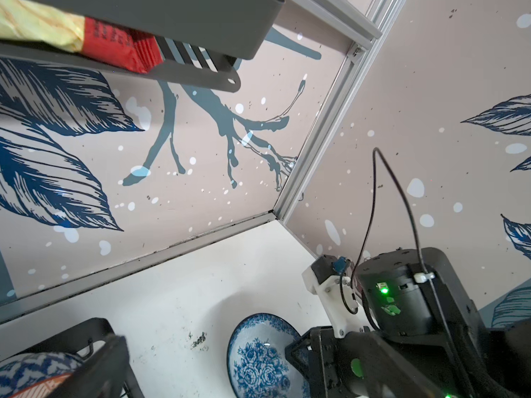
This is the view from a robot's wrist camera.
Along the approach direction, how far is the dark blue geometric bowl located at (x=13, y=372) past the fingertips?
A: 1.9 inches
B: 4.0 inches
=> A: 1.9 inches
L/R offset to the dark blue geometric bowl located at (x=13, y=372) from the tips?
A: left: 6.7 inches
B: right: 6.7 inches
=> A: left: 6.7 inches
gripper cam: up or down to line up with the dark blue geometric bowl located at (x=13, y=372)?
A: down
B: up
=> A: down
